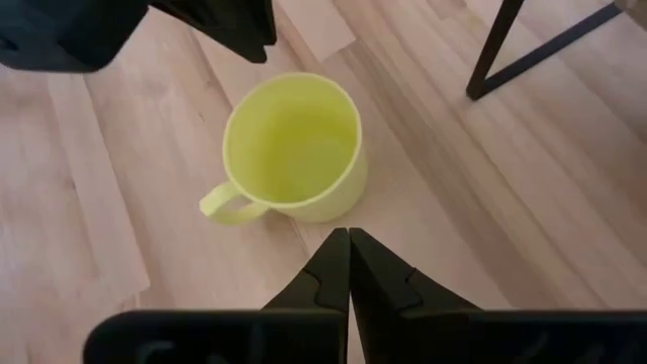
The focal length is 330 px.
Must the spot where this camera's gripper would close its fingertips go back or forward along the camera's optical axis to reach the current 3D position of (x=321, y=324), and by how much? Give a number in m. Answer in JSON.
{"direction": "back", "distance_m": 0.073}

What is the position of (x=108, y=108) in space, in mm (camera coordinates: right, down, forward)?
(-231, -85, 354)

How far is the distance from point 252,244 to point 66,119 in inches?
10.65

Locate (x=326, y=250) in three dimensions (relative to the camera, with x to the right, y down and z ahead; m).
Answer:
(0.001, 0.017, 0.087)

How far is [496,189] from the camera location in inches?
9.86

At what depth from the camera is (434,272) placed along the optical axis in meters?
0.245

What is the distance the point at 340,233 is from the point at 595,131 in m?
0.255

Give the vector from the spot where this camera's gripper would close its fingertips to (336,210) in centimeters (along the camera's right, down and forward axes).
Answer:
(0.0, -0.1, 13.1)

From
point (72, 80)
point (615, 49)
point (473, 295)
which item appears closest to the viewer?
point (473, 295)

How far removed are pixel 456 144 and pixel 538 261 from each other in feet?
0.342

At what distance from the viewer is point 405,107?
0.928ft

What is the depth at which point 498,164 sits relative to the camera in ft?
0.837

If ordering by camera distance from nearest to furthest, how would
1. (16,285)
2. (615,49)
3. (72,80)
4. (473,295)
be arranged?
(473,295) → (615,49) → (16,285) → (72,80)

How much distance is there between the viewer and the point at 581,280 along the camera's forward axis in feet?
0.735

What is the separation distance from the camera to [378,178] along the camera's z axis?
273mm

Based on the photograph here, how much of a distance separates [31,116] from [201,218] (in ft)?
0.867

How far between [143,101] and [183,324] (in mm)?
371

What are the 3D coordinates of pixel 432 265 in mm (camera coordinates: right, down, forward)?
(83, 59, 247)

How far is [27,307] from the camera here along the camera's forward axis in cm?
31.1

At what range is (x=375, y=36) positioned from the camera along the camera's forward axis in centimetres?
30.7

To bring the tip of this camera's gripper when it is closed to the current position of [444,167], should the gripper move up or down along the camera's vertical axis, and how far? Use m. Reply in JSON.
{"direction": "up", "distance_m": 0.034}

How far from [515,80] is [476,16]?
0.232 feet

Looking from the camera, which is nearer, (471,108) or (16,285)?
(471,108)

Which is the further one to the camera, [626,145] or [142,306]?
[142,306]

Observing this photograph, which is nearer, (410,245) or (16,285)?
(410,245)

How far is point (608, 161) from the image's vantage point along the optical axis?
0.784 ft

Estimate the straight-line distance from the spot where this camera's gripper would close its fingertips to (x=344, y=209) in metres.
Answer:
0.141
